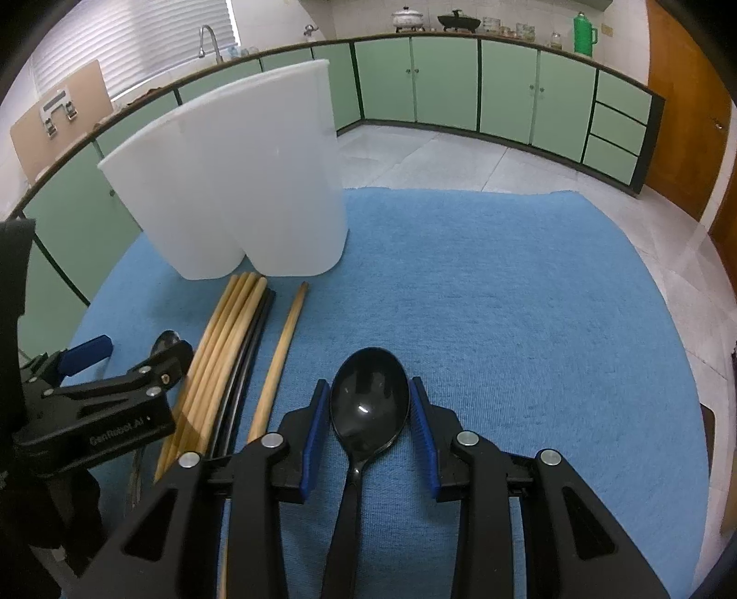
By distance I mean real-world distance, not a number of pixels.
I want to know how far the spot at <259, 484> is from the spot at <523, 126>.
79.5 inches
Give the depth of the spot at <259, 484> relative to the camera.
2.2 inches
How far off is the spot at <523, 126> from whoever took this picture?
51.3 inches
